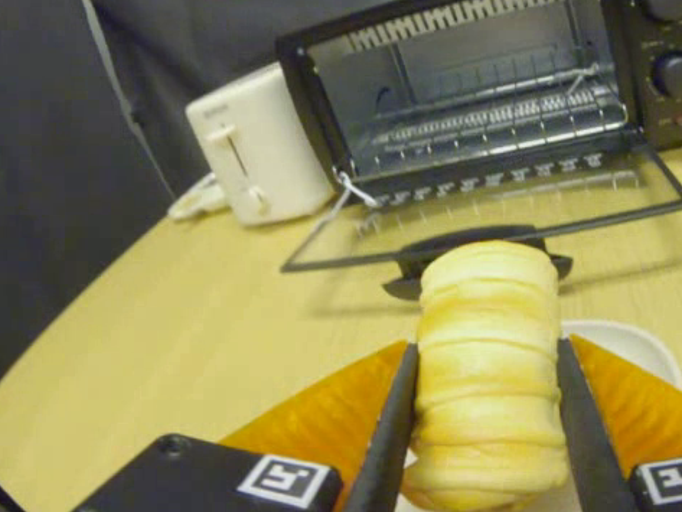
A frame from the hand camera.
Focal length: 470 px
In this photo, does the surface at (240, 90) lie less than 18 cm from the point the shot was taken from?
No

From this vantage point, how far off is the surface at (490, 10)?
26.9 cm

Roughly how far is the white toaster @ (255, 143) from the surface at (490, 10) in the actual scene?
25.6 cm

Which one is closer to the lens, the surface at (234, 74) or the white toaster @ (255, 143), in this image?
The white toaster @ (255, 143)

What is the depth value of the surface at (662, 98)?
25.9 cm

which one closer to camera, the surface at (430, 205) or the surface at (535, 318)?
The surface at (535, 318)

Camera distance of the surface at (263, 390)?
27.2 cm

